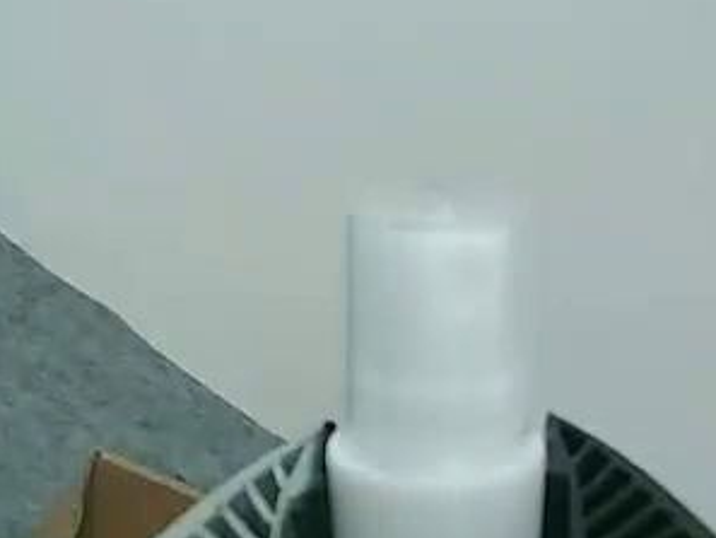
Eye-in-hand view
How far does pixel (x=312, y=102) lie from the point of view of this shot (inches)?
21.7
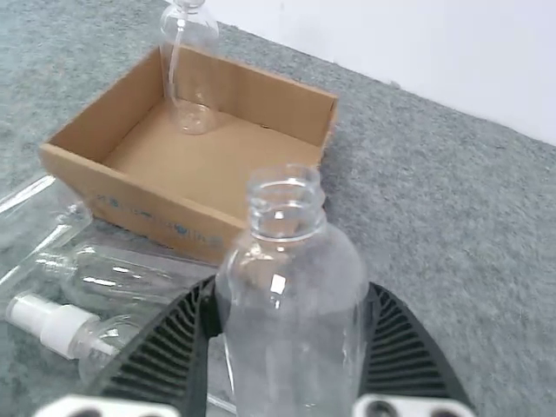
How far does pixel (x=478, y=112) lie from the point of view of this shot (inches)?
19.0
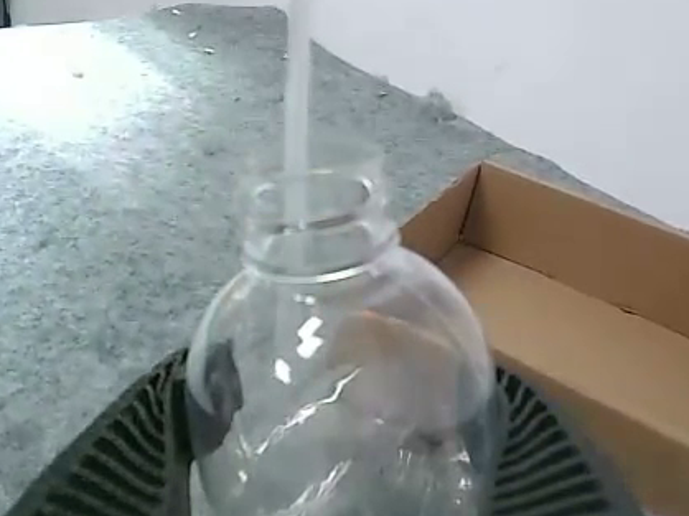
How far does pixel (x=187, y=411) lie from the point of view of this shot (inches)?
4.7
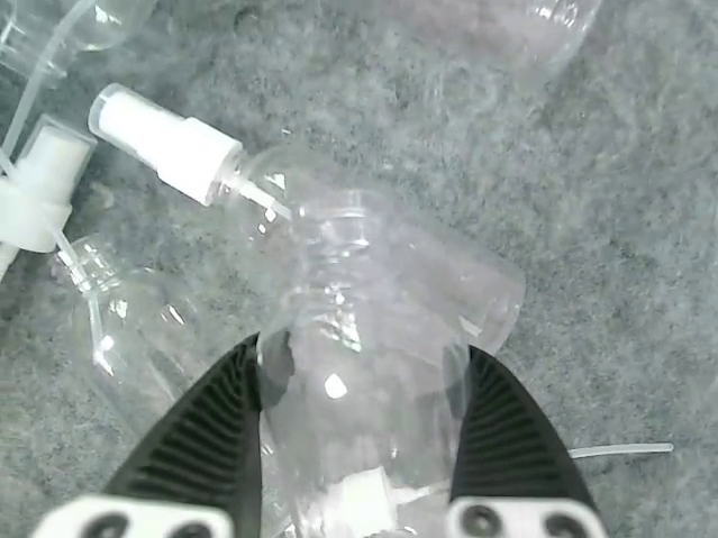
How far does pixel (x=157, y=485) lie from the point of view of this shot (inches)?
3.2
